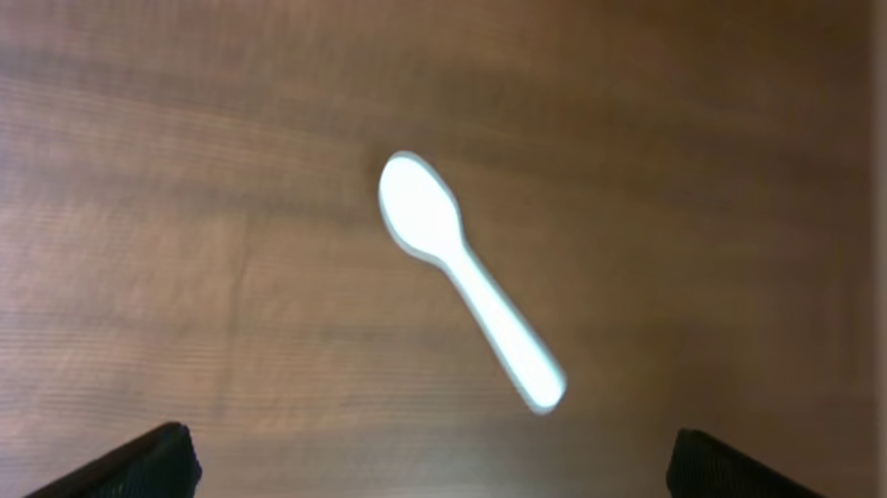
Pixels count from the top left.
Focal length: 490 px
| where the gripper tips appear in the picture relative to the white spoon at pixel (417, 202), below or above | below |
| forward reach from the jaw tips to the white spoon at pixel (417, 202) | 6.6 inches |
